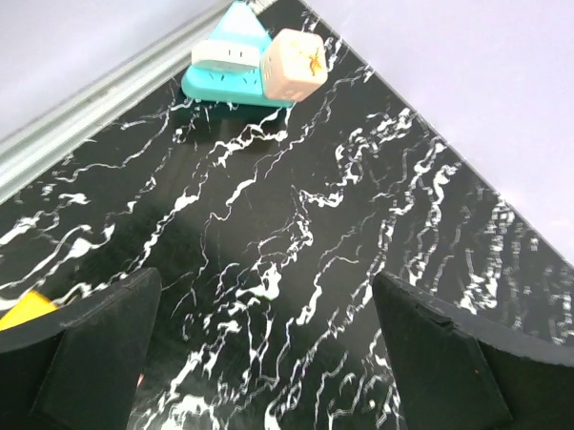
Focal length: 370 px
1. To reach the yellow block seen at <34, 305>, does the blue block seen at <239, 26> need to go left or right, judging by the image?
Left
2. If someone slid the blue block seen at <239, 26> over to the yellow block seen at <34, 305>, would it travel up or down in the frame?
Down
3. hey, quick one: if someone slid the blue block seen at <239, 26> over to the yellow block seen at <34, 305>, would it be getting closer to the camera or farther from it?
Closer
